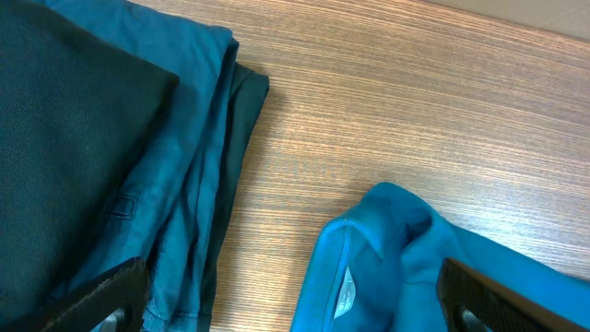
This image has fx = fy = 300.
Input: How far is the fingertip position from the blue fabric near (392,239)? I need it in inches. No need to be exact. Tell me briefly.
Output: 8 inches, roughly.
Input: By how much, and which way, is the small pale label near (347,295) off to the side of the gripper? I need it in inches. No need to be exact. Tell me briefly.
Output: From here, 2 inches right.
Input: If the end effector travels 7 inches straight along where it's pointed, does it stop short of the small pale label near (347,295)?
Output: No.
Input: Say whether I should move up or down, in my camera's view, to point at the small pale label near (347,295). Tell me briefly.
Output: In the picture, down.
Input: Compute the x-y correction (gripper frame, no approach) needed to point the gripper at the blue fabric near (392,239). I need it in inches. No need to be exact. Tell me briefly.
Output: Shift 3 inches right and 4 inches down.
